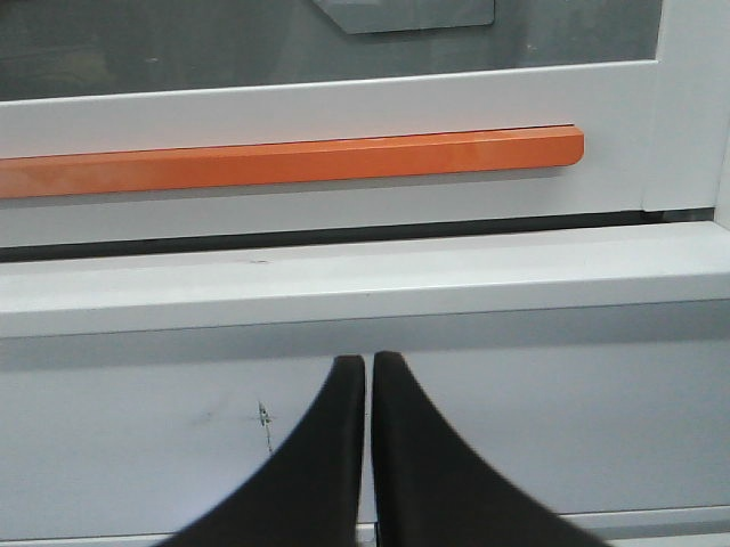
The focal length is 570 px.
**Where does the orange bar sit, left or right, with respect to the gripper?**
right

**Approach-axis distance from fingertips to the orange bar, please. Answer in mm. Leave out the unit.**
271

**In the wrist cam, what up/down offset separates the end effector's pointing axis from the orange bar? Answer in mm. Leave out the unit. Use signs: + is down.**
-3

